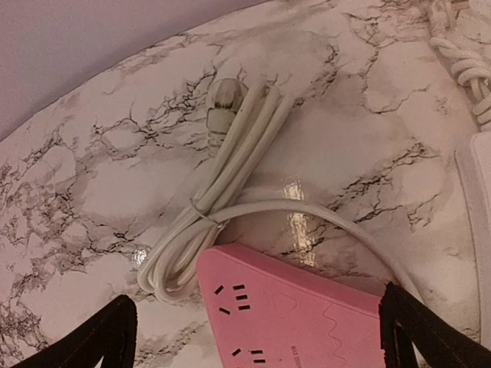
[request] Moving the short white two-socket strip seen at (487, 160) horizontally to reach the pink power strip seen at (277, 315): right or left?
[reply] left
[request] Would the gripper's fingertips be past the short white two-socket strip seen at (487, 160) after a 25 millimetres push forward?
[reply] no
[request] Picture-wise, does getting the short white two-socket strip seen at (487, 160) to the pink power strip seen at (277, 315) require moving it down or up?
[reply] down
[request] Moving the gripper 60 millimetres ahead, are its fingertips left short of the pink power strip seen at (277, 315)?
[reply] no
